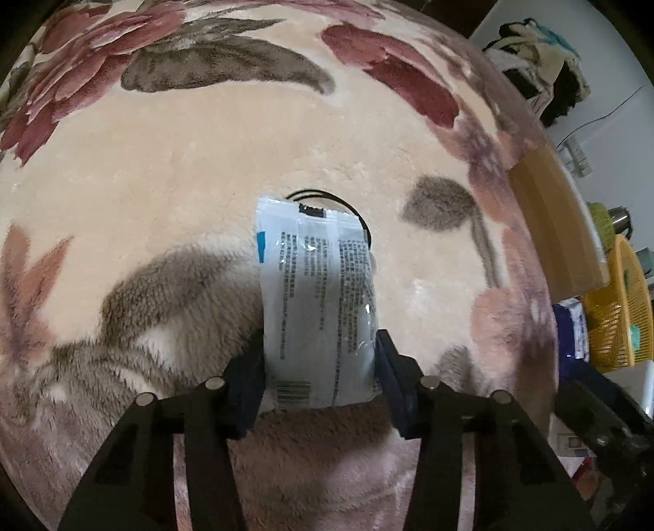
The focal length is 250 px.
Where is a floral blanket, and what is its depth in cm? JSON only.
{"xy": [148, 120], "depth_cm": 14.8}
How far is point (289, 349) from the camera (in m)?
0.097
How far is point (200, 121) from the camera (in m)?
0.150
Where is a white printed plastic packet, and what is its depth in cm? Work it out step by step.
Position in the image: (314, 255)
Edge pixels: (263, 304), (374, 301)
Apparent size = sqrt((374 - 263)**2 + (304 - 301)**2) = 111 px
True size ~ 4.7 cm
Depth = focal length * true size / apparent size = 250 * 4.7 / 111 = 10.6 cm
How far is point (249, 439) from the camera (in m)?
0.108
